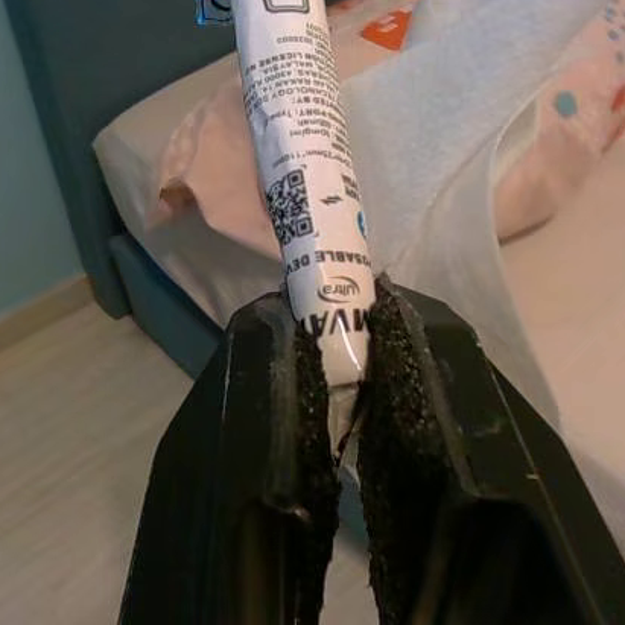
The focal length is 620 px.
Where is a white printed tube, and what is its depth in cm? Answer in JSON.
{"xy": [286, 93], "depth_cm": 10.5}
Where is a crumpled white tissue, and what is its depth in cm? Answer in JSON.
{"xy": [473, 93], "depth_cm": 11.9}
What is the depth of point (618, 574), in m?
0.056
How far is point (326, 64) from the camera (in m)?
0.113
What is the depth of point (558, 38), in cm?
11.9
